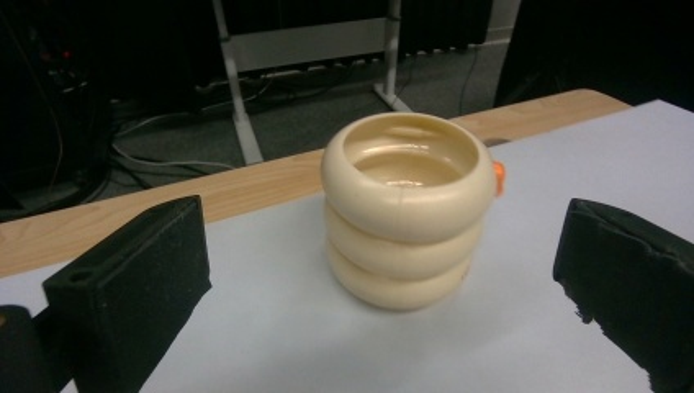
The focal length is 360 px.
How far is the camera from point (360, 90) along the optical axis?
6.594ft

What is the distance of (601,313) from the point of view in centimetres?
7.5

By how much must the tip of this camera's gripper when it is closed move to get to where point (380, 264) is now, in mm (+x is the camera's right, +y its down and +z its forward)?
(10, 32, 92)

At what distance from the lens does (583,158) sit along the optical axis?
14.64 inches

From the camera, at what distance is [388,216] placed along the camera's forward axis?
7.22 inches

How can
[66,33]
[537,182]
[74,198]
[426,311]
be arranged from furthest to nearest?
[66,33] > [74,198] > [537,182] > [426,311]

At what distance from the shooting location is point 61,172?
1245mm

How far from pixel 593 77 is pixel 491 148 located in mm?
862

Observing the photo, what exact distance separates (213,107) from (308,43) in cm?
64.2

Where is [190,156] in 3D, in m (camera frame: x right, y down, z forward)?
(-0.681, -0.176, 1.542)

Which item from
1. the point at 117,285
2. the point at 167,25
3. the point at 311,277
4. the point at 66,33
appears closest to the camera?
the point at 117,285

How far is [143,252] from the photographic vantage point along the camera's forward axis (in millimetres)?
66

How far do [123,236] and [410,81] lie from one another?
2.16 meters

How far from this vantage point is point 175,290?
7.5 centimetres

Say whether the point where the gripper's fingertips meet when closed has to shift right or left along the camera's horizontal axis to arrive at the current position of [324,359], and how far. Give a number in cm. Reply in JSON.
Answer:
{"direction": "left", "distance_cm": 2.3}

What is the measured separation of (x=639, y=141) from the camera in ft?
1.29

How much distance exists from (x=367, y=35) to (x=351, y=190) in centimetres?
165.9

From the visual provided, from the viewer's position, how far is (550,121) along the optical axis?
1.534 ft

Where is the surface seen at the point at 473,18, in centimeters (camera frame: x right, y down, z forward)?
(81.2, -114.2, 226.5)

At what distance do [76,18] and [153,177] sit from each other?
728 mm

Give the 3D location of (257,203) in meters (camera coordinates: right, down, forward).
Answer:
(-0.088, 0.007, 0.352)

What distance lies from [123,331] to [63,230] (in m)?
0.34

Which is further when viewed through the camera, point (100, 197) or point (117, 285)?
point (100, 197)

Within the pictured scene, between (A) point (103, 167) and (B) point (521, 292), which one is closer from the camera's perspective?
(B) point (521, 292)

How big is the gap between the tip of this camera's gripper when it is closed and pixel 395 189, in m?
0.07

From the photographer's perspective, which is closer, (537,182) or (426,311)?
(426,311)

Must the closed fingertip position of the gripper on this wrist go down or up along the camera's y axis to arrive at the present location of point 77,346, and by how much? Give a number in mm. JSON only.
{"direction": "down", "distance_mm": 17}
